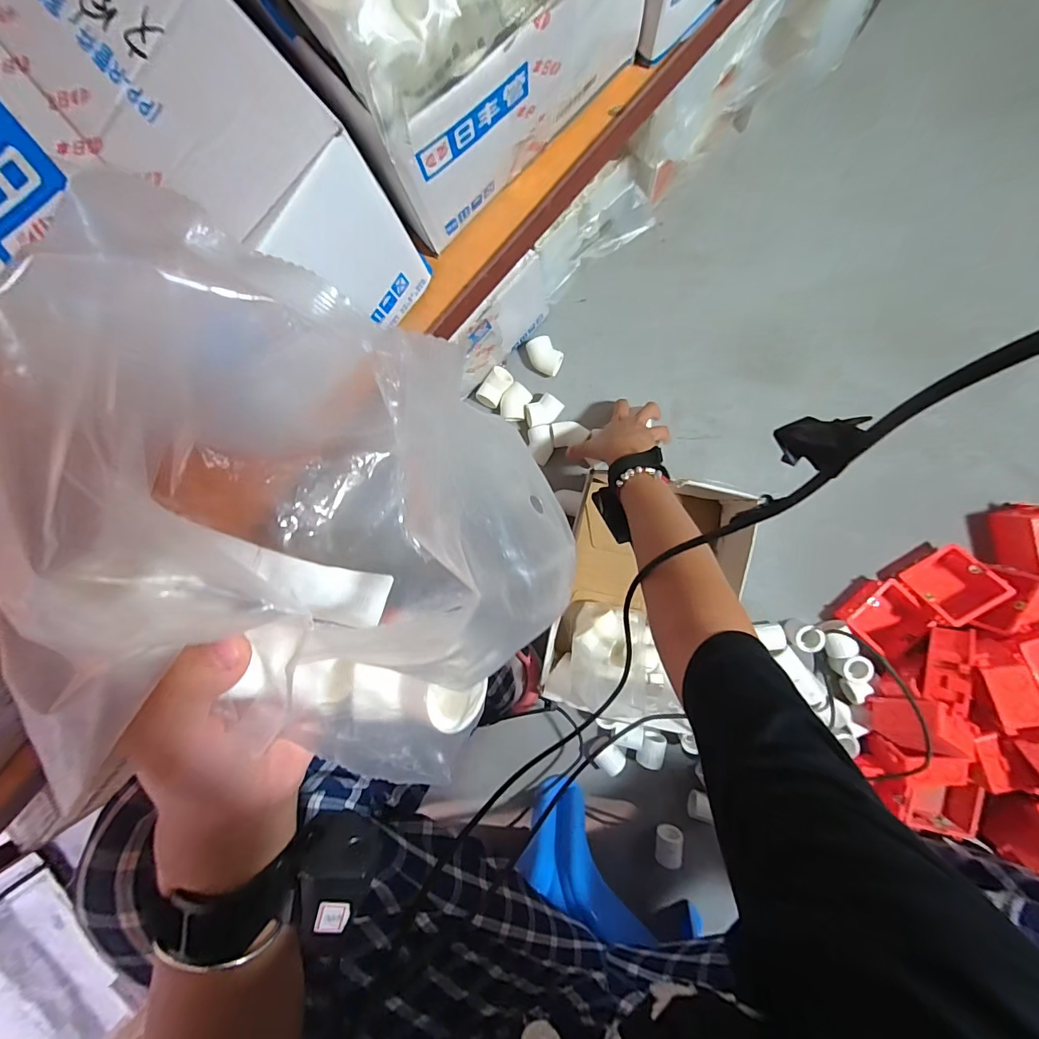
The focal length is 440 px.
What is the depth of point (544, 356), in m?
0.616
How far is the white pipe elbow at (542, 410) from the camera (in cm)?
63.6
